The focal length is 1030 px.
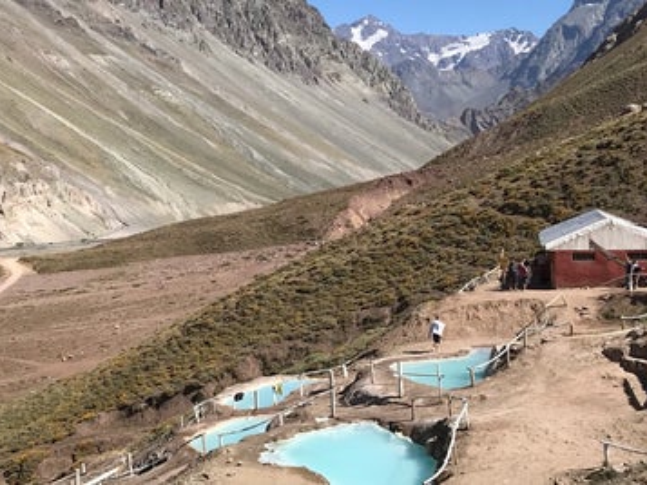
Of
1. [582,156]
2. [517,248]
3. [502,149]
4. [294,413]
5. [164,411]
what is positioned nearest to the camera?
[294,413]

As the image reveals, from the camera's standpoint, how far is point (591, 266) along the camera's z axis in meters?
29.4

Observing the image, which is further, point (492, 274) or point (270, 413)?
point (492, 274)

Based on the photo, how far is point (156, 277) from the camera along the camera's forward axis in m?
71.3

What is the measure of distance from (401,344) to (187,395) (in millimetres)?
6777

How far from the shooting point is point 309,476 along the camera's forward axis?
1741 centimetres

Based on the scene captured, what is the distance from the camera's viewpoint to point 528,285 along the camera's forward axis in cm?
3031

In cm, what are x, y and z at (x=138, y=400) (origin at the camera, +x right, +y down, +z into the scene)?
(-560, 482, 3090)

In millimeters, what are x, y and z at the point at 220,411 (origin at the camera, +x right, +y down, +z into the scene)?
(-2472, 4064, 24596)

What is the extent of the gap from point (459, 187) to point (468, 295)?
25.1 m

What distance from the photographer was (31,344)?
52733mm

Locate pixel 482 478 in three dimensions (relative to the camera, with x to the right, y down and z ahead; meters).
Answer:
(2.41, 3.60, 16.05)

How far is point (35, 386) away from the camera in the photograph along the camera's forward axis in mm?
43276

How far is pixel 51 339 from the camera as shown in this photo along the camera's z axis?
5349 cm

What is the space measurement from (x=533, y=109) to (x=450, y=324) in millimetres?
49949

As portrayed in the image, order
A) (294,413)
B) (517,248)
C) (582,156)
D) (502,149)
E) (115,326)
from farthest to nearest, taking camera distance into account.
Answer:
1. (502,149)
2. (115,326)
3. (582,156)
4. (517,248)
5. (294,413)

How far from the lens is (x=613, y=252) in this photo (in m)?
29.1

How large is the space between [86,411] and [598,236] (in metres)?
15.8

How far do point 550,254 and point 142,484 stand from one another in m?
15.0

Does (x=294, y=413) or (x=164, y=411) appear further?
(x=164, y=411)

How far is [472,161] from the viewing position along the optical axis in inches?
2842

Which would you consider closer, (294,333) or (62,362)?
(294,333)

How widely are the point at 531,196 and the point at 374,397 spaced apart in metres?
20.9
